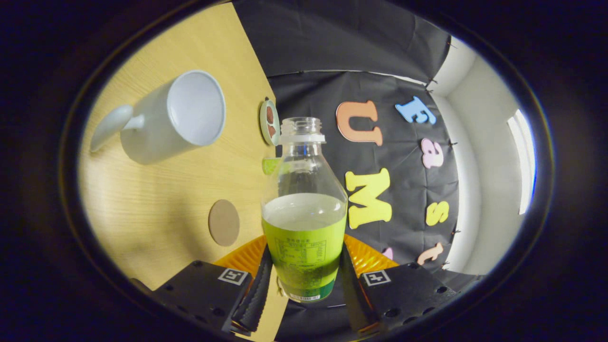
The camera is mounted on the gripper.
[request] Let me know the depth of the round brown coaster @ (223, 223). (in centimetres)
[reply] 29.2 centimetres
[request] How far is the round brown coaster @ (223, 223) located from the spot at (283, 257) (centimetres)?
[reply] 26.6 centimetres
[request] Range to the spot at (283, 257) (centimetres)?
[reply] 9.7 centimetres
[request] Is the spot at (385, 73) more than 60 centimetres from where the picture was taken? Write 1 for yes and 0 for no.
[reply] 1
